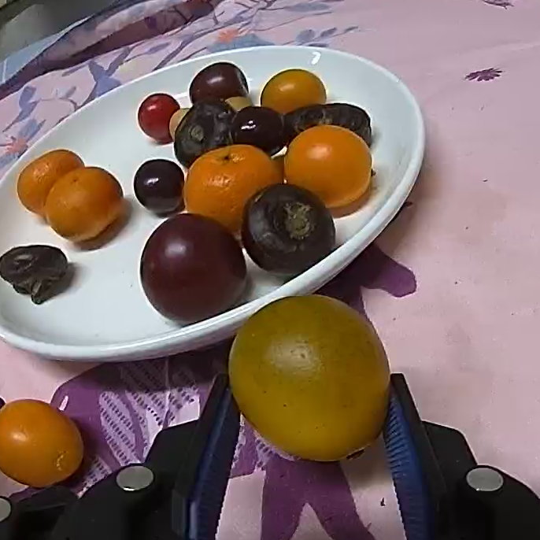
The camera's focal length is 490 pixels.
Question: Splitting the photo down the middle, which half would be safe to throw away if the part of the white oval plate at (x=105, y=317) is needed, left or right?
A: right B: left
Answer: A: right

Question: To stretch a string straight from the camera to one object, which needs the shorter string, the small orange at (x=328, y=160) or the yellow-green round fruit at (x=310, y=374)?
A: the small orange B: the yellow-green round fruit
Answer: B: the yellow-green round fruit

